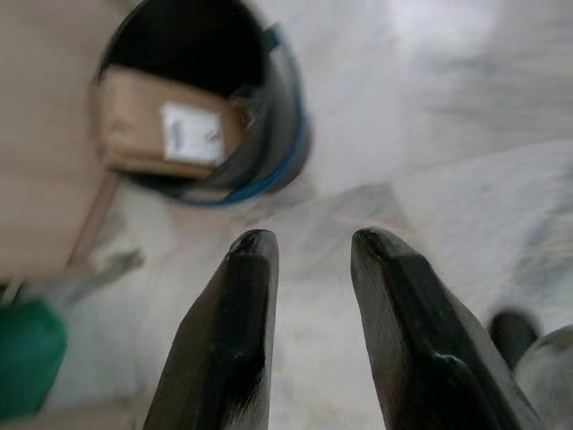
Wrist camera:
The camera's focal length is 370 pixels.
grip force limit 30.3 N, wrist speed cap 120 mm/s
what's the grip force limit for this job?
30.3 N
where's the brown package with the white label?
in the dark round container
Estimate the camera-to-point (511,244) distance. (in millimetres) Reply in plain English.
The estimated depth of point (511,244) from the camera is 570 mm.
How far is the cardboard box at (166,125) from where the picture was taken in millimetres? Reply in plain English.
From the lens, the cardboard box at (166,125) is about 554 mm away.
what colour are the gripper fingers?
The gripper fingers are black.
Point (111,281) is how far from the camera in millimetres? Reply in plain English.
The depth of point (111,281) is 880 mm.
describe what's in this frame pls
Two gripper fingers point over a pale, blurry floor, with a round container holding a labelled package at the upper left and a green object at the left edge.
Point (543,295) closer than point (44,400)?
Yes.
